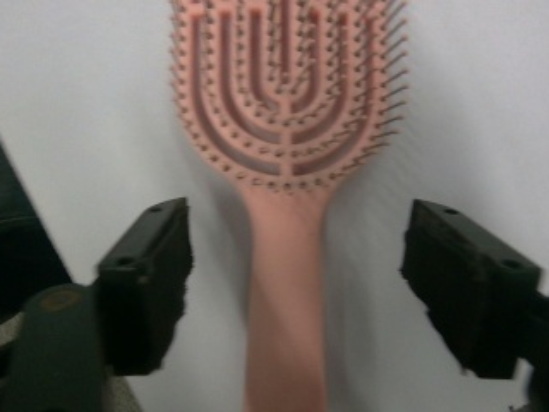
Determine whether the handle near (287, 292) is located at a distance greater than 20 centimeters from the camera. no
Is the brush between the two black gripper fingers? Yes, its handle is between them.
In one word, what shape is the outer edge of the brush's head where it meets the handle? Rounded
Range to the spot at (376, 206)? 14.0 centimeters
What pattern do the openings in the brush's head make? Nested U-shaped slots
